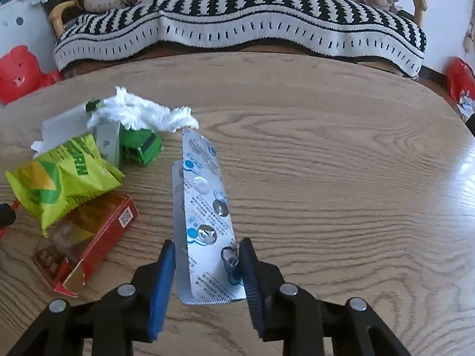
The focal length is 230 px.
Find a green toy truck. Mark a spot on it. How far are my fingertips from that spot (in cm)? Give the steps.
Where the fingertips would meet: at (209, 253), depth ≈ 12.9 cm
Green toy truck: at (143, 145), depth ≈ 20.5 cm
Forward = object depth − fingertip depth = 20.5 − 12.9 = 7.6 cm
Right of the fingertips ≈ -6.0 cm
Down from the fingertips ≈ -7.7 cm
Distance = √(forward² + right² + down²) = √(7.6² + (-6.0)² + (-7.7)²) = 12.4 cm
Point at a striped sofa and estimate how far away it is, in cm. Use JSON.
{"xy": [245, 28], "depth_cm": 65.7}
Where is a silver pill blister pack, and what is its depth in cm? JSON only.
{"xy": [202, 187], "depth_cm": 13.4}
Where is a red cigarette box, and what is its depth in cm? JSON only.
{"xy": [93, 236], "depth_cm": 15.2}
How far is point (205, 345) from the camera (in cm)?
12.5
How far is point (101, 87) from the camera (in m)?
0.35
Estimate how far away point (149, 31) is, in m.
0.71
